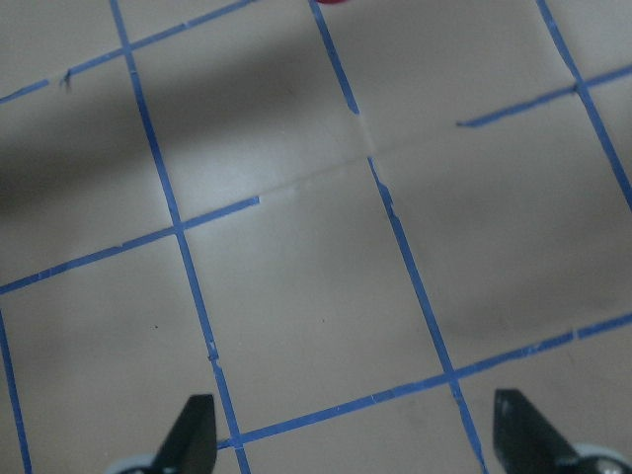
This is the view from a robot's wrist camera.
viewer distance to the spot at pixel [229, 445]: 50 cm
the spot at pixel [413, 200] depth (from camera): 51 cm
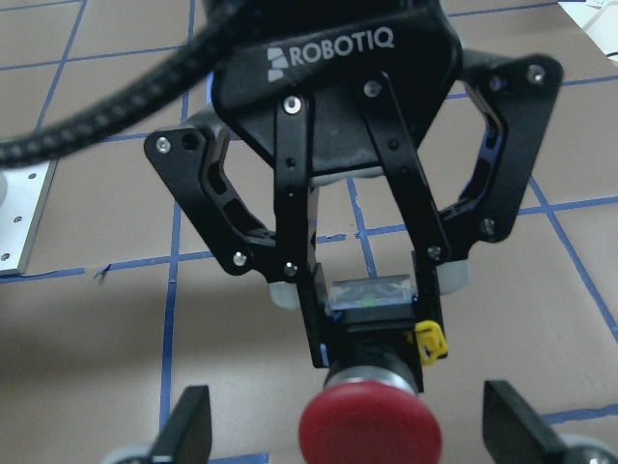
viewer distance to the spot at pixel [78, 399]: 46 cm
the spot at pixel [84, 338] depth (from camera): 50 cm
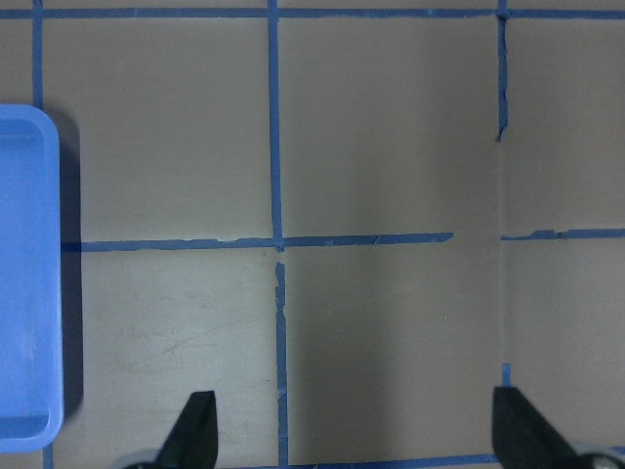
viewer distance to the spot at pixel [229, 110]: 47 cm
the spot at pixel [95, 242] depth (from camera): 46 cm
